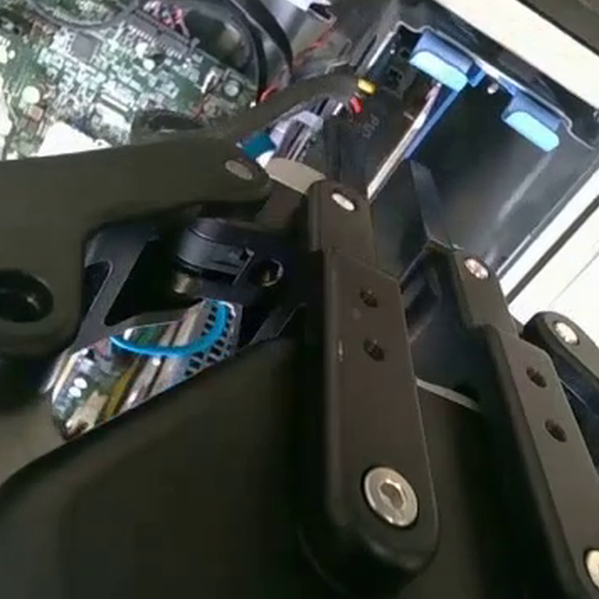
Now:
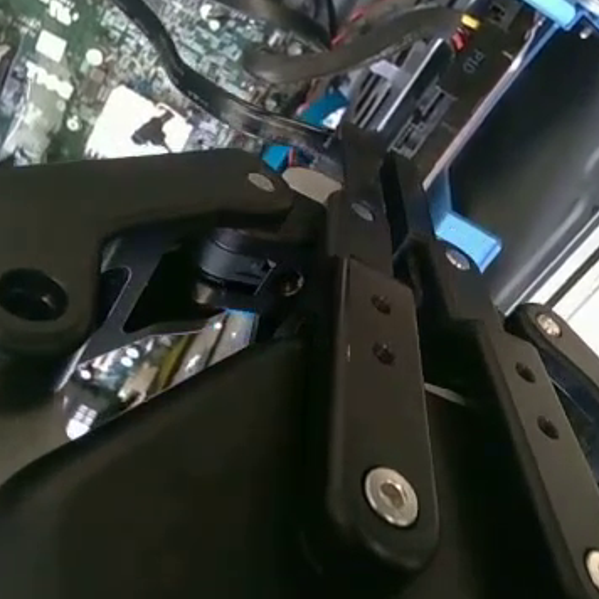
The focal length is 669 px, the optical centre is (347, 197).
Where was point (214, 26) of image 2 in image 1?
[150, 65]
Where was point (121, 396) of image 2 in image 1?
[69, 426]
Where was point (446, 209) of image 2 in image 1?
hidden
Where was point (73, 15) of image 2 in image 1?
[9, 53]
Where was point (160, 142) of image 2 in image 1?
hidden
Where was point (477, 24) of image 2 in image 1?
[373, 89]
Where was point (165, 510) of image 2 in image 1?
on the gripper
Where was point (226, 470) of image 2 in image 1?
on the gripper
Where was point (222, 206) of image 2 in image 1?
on the gripper
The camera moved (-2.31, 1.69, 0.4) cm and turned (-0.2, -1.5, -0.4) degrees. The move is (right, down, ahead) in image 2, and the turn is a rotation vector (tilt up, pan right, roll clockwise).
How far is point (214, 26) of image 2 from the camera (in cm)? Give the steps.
In image 1: (150, 65)
Lens distortion: small
With the camera's turn undone = (150, 65) rotated by (0.2, 1.5, 0.4) degrees = (170, 62)
Parallax in x = 170 − 214 = -44 px
Pixels from centre = 170 − 347 = -177 px
Depth = (focal length × move right − pixels from centre × move ahead) ÷ parallax = (669 × (-2.31) − (-177) × 0.4) ÷ (-44) = (-1545.39 − (-70.8)) ÷ (-44) = -1474.59 ÷ (-44) = 33.5 cm
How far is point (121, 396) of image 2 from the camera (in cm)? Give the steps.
In image 1: (69, 426)
Lens distortion: small
With the camera's turn undone = (69, 426) rotated by (0.2, 1.5, 0.4) degrees = (88, 419)
Parallax in x = 88 − 121 = -33 px
Pixels from centre = 88 − 347 = -259 px
Depth = (focal length × move right − pixels from centre × move ahead) ÷ parallax = (669 × (-2.31) − (-259) × 0.4) ÷ (-33) = (-1545.39 − (-103.6)) ÷ (-33) = -1441.79 ÷ (-33) = 43.7 cm
